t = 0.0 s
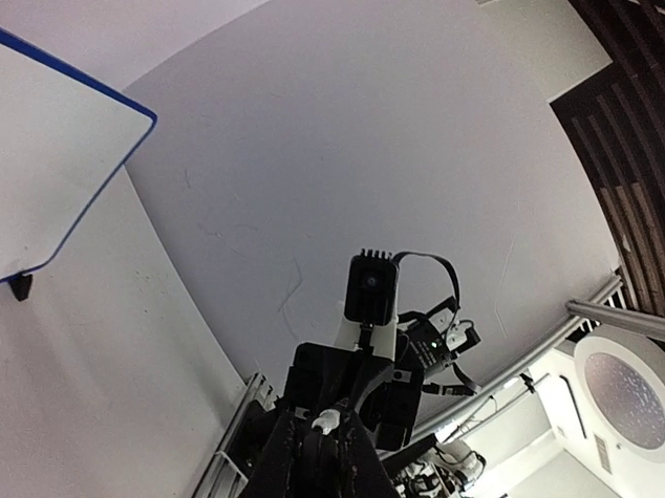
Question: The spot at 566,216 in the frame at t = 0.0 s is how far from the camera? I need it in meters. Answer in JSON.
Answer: {"result_m": 0.732}

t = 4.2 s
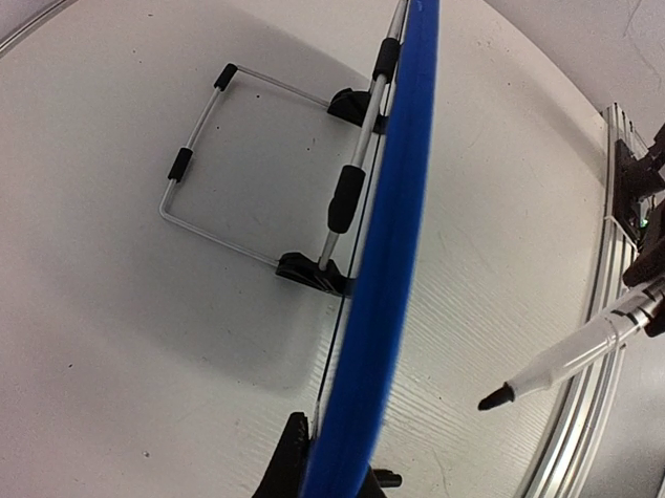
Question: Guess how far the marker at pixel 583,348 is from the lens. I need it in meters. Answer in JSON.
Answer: {"result_m": 0.065}

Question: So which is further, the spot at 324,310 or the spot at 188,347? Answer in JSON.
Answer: {"result": "spot at 324,310"}

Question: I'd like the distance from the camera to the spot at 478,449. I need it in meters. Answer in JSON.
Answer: {"result_m": 0.272}

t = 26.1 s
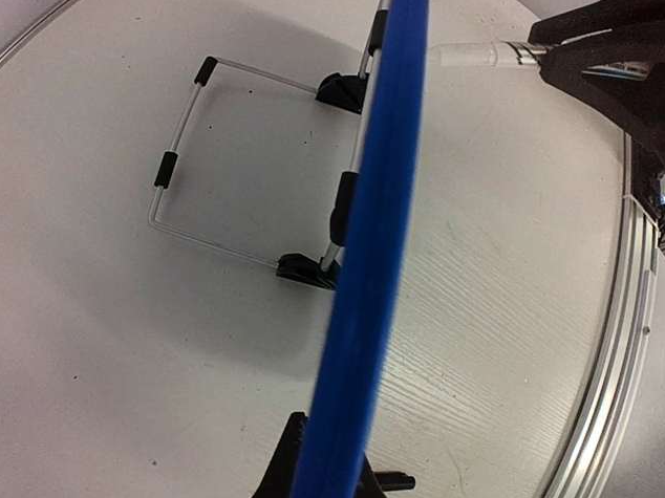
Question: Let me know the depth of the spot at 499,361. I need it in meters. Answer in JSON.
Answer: {"result_m": 0.278}

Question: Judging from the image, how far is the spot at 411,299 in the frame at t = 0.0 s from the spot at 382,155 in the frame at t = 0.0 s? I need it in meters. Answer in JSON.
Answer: {"result_m": 0.312}

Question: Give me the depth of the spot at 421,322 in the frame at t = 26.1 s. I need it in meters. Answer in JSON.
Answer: {"result_m": 0.269}

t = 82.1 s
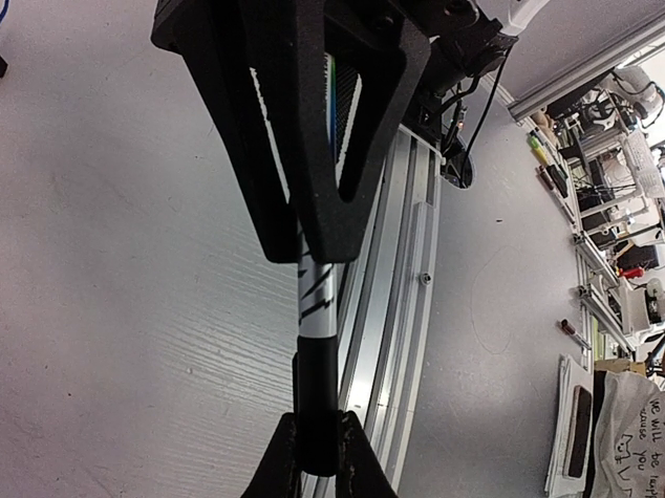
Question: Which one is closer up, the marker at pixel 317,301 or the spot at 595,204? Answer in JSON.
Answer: {"result": "marker at pixel 317,301"}

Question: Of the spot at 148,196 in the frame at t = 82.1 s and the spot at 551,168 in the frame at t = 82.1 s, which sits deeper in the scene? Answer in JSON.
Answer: {"result": "spot at 551,168 in the frame at t = 82.1 s"}

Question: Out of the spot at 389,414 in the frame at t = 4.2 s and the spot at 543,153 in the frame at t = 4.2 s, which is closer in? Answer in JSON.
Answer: {"result": "spot at 389,414 in the frame at t = 4.2 s"}

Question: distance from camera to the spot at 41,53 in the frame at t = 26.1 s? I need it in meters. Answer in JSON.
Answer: {"result_m": 0.242}

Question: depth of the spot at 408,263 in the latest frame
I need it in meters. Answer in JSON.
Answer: {"result_m": 0.332}

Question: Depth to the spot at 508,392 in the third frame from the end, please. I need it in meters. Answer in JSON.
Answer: {"result_m": 0.066}

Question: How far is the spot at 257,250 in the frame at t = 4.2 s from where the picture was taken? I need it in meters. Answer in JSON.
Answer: {"result_m": 0.260}

